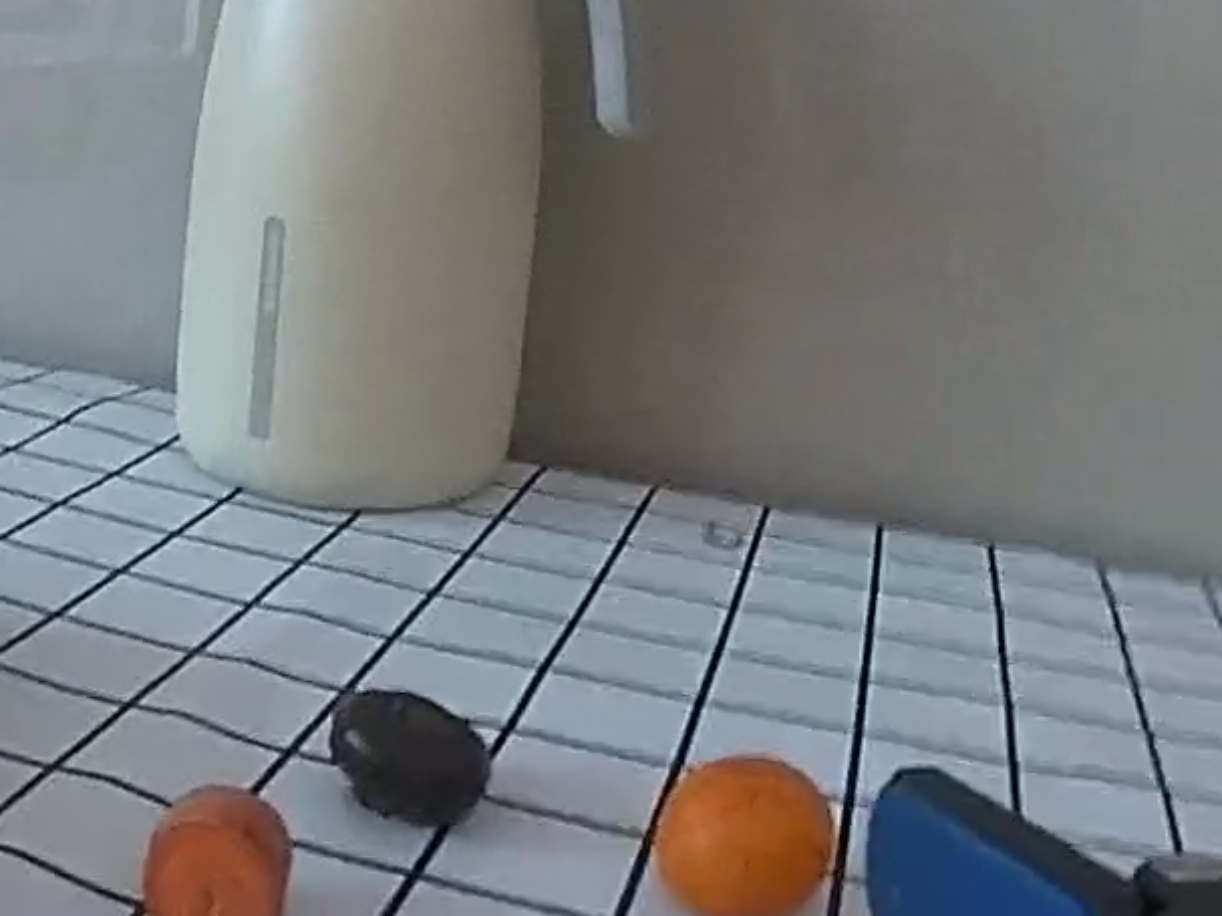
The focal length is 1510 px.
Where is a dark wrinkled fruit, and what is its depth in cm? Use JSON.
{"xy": [419, 766], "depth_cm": 34.4}
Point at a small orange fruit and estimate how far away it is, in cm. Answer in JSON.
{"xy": [743, 848], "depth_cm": 30.7}
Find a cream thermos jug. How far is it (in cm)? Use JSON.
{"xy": [363, 166], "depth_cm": 51.8}
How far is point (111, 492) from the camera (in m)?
0.55
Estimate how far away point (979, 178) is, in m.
0.56
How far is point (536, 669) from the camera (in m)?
0.44
